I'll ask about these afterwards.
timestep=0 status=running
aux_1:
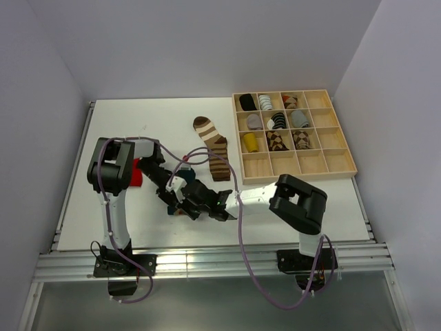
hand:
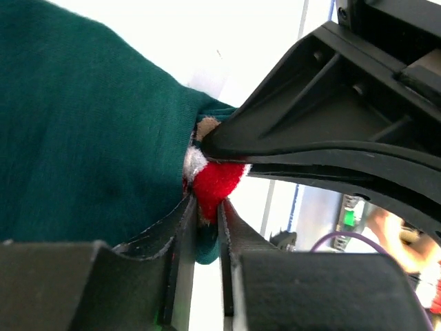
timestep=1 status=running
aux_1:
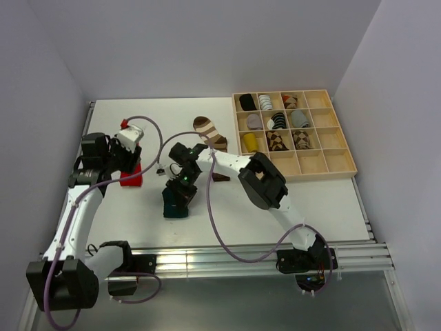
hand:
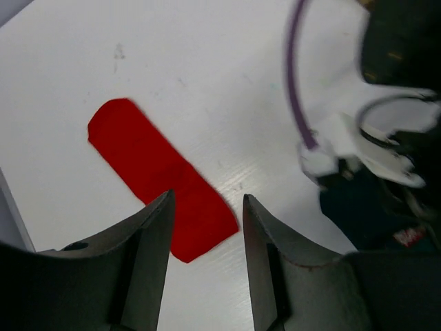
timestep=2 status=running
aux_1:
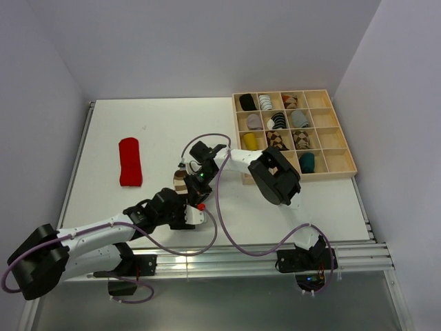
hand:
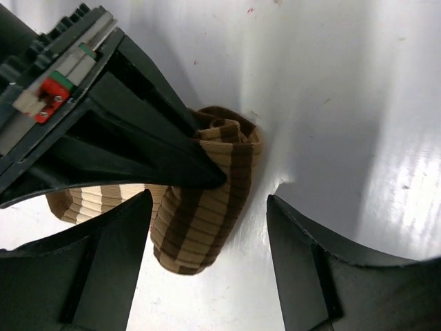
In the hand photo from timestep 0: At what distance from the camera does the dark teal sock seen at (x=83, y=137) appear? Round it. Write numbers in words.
ten centimetres
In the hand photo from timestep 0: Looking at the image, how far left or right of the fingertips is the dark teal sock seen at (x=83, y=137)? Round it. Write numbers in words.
left: four centimetres
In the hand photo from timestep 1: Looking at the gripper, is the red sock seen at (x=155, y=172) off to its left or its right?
left
